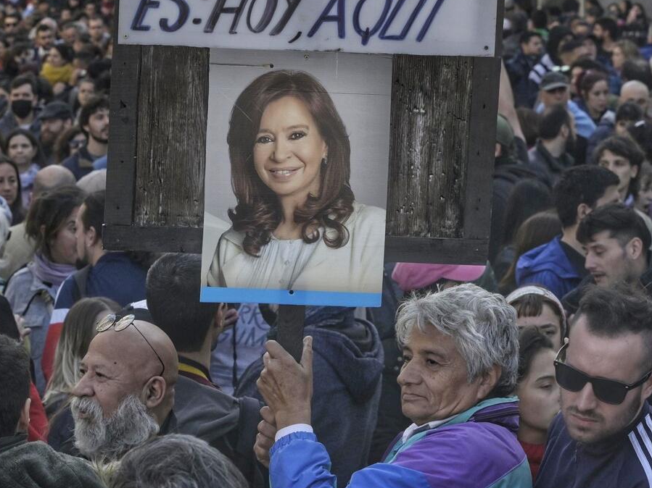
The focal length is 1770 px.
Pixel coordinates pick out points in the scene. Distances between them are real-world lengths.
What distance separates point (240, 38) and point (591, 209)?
353cm

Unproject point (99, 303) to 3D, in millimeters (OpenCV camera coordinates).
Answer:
(-757, 201, 5892)

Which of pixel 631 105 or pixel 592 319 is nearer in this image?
pixel 592 319

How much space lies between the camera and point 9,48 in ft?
62.6

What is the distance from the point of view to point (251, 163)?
14.1 feet

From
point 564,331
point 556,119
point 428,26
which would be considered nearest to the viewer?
point 428,26

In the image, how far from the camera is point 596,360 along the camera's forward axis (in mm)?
4228

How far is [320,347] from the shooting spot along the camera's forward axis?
5.32m

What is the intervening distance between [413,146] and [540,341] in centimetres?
99

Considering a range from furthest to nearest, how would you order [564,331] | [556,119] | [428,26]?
1. [556,119]
2. [564,331]
3. [428,26]

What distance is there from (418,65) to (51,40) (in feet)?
59.6

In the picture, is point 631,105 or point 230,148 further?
point 631,105

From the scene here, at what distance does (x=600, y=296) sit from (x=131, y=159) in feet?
3.87

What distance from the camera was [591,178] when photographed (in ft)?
25.0

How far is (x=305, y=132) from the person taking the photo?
428cm

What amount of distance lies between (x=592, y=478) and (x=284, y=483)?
72 cm

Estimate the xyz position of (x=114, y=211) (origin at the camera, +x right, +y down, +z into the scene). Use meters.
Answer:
(-0.51, -0.08, 4.29)

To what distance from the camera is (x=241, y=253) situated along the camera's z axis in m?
4.30

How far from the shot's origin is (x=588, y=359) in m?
4.24

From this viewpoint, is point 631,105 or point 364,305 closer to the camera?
point 364,305

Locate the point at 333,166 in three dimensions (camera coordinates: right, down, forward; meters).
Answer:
(0.02, -0.19, 4.29)

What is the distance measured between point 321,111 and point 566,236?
3.46 metres

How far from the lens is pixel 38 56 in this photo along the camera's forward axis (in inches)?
835
